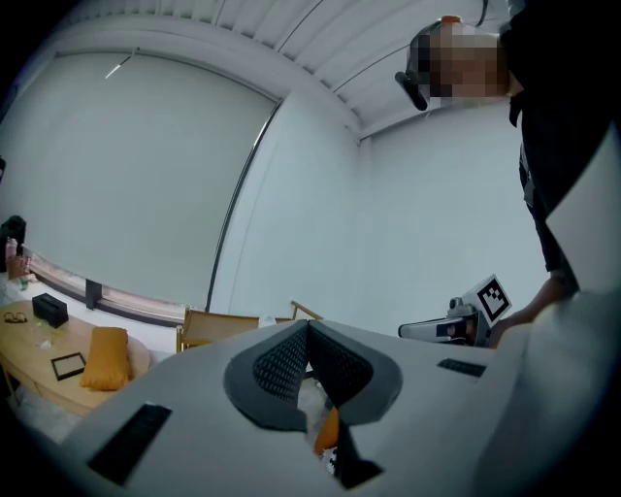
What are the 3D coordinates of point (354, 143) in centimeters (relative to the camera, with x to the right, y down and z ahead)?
(56.5, -125.9, 148.7)

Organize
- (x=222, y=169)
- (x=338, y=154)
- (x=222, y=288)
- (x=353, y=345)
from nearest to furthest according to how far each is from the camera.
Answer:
(x=353, y=345) < (x=222, y=288) < (x=222, y=169) < (x=338, y=154)

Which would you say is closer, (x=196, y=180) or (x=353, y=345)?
(x=353, y=345)

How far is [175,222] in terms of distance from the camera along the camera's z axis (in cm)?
70.7

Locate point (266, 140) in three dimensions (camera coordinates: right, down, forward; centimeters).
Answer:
(-28.5, -75.2, 86.3)

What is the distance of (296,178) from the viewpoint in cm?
102.6

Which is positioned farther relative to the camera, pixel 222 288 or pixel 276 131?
pixel 276 131

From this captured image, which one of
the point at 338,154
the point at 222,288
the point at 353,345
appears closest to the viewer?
the point at 353,345

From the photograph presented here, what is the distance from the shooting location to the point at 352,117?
1.332 meters

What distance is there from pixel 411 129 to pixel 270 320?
2140 millimetres

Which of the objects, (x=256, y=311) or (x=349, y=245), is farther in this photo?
(x=349, y=245)

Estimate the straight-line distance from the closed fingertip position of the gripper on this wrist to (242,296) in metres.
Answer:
0.850

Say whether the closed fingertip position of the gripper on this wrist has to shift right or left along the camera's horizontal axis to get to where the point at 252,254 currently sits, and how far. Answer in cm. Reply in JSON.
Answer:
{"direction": "left", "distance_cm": 34.0}

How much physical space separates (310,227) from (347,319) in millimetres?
915

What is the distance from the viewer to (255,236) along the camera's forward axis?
2.841 ft

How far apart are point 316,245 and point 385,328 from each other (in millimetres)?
873

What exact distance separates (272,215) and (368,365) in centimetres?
94.7

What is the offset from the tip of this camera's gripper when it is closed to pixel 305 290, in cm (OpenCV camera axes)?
(-2.5, 27.5, 99.2)

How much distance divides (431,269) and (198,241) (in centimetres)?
157.2

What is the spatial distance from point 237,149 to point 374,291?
156.3 cm

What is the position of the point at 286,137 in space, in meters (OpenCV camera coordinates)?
(-0.158, -0.851, 0.960)

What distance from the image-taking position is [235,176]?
3.013 ft

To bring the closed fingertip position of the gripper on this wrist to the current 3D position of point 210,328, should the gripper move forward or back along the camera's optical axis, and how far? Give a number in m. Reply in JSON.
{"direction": "forward", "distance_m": 0.462}

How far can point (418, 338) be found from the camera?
175mm

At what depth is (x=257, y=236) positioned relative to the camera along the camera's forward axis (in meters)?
0.873

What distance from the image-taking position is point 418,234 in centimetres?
96.7

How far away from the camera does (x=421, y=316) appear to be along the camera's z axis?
0.820 metres
